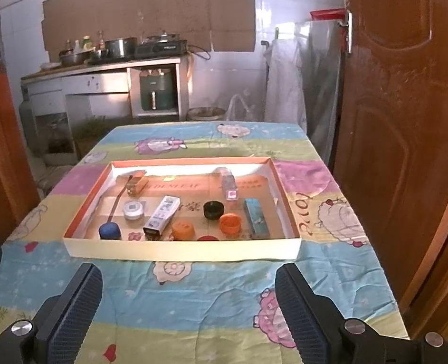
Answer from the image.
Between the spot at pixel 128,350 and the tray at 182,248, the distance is 14 centimetres.
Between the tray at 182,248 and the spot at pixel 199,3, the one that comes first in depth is the tray at 182,248.
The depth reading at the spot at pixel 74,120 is 194 centimetres.
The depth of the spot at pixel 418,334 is 55 centimetres.
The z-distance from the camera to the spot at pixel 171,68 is 182 centimetres.
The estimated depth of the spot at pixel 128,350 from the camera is 24 centimetres.
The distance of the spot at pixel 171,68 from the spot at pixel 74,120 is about 82 centimetres.
